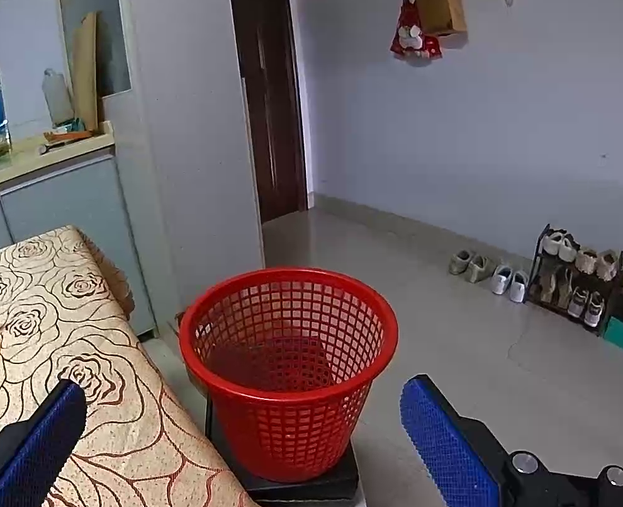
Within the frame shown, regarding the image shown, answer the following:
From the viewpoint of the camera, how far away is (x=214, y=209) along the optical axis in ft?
3.506

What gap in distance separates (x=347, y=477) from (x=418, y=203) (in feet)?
5.972

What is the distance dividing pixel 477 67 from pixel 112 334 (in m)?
1.787

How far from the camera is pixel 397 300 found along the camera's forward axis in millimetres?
1590

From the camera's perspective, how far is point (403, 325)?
1432 mm

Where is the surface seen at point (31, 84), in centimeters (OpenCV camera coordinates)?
(-109.9, -72.5, 117.0)

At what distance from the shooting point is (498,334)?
1.338 meters

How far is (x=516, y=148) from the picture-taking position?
1543mm

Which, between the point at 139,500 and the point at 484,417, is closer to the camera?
the point at 139,500

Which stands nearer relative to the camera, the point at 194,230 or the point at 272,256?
the point at 194,230

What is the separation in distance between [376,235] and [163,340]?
1.303m

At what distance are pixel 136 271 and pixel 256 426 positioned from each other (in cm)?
107.5

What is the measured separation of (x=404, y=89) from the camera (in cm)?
183.0

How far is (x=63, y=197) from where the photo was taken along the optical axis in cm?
97.0

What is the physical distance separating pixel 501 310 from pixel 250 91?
170.1 cm

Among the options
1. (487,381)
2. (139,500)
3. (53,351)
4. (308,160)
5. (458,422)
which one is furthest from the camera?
(308,160)

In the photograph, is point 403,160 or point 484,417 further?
point 403,160

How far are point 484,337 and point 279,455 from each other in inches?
47.81

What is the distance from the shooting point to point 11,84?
1.106 meters

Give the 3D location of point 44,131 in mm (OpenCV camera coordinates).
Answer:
(-1082, -536, 1277)

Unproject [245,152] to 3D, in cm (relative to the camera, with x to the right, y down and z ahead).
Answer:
(-18.5, -29.5, 108.6)

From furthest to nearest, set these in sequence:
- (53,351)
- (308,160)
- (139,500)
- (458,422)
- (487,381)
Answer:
(308,160) > (487,381) > (53,351) > (139,500) > (458,422)

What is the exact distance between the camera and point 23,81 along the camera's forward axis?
1.141 m
